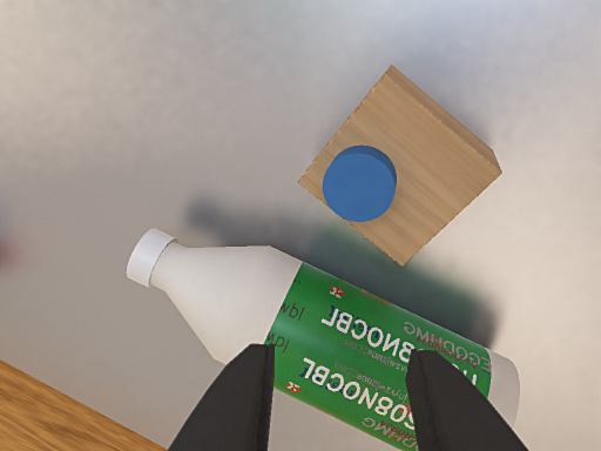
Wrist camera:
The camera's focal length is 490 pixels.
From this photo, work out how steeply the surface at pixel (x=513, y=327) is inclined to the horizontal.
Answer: 0 degrees
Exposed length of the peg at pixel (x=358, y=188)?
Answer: 13 mm
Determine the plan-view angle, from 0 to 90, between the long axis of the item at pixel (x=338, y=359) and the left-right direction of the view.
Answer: 21 degrees
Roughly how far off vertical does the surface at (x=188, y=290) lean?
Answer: 58 degrees
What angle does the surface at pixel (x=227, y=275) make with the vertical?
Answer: 30 degrees
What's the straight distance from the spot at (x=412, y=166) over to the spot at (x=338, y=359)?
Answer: 95 mm
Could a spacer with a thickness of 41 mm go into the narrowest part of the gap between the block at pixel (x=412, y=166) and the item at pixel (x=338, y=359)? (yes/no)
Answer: No
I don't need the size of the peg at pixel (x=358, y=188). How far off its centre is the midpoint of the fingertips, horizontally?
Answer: 15 mm
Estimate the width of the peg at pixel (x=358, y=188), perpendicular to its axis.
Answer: 31 mm
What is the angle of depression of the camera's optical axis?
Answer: 62 degrees
